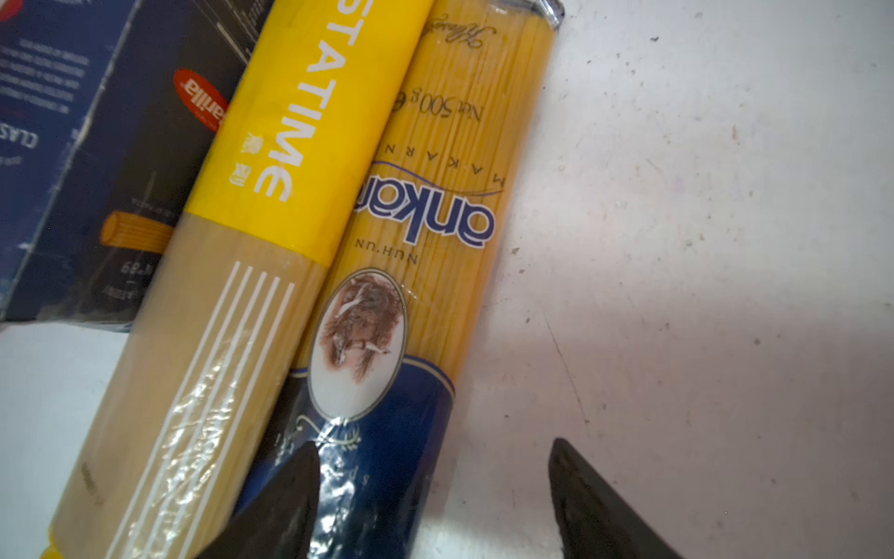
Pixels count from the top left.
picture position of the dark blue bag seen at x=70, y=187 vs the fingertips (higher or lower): Higher.
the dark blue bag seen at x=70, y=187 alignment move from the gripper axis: 122mm left / 67mm up.
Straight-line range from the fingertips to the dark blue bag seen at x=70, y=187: 146mm.
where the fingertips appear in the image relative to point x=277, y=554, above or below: Above.
